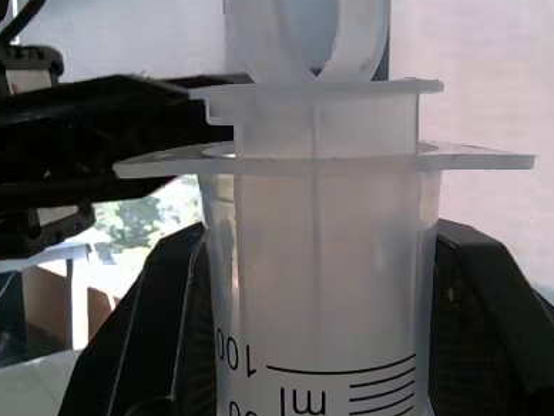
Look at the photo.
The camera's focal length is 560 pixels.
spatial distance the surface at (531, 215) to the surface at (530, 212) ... 0.2 inches
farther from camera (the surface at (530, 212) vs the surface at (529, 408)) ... The surface at (530, 212)
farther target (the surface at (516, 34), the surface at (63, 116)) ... The surface at (516, 34)
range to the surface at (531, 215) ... 30.2 inches
